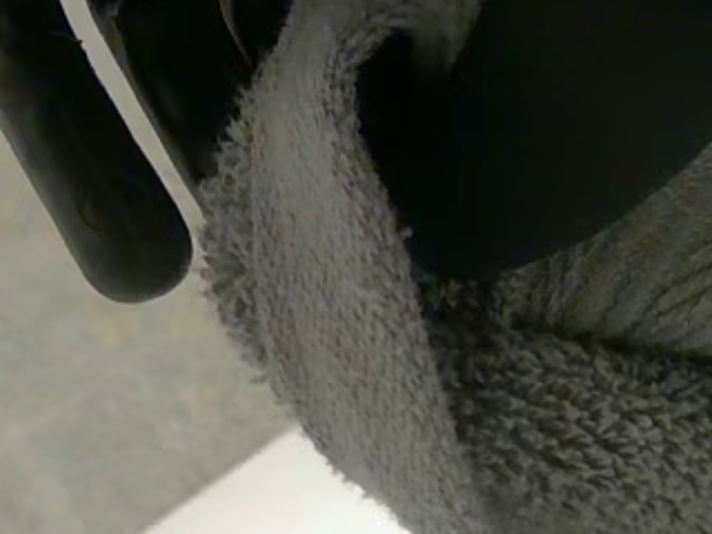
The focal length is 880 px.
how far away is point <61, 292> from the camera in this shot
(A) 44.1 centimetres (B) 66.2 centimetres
B
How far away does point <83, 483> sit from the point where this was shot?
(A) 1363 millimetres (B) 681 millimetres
B
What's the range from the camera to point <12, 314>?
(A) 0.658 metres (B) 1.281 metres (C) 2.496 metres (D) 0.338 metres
A
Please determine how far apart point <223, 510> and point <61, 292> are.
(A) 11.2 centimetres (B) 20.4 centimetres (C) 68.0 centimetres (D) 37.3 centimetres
B
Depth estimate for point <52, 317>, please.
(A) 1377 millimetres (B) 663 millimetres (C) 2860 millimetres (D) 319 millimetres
B
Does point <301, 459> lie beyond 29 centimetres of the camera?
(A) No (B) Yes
B
